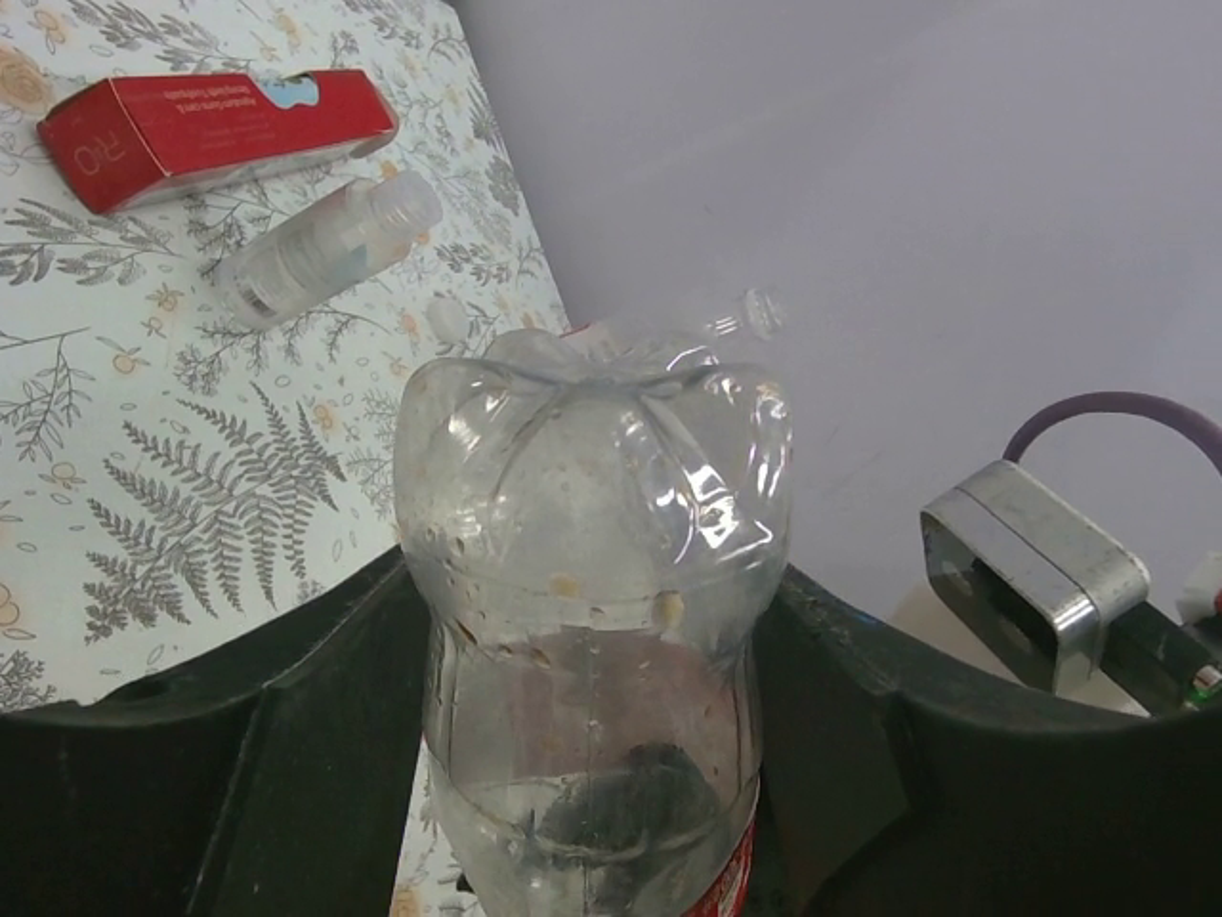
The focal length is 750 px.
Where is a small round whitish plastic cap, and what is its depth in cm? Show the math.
Pixel: (405, 201)
Edges: (391, 179), (421, 232)
Apparent size = sqrt((421 - 391)^2 + (232 - 179)^2) = 61 px
Actual size: about 2.5 cm
Distance = focal length * actual size / apparent size = 750 * 2.5 / 61 = 30.7 cm
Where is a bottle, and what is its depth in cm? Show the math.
Pixel: (363, 228)
Edges: (309, 209), (351, 286)
Apparent size = sqrt((351 - 309)^2 + (286 - 209)^2) = 88 px
Actual size: about 3.8 cm
Distance = focal length * actual size / apparent size = 750 * 3.8 / 88 = 32.4 cm
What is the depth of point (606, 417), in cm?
10.3
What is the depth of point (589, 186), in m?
0.745
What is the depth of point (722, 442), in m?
0.109
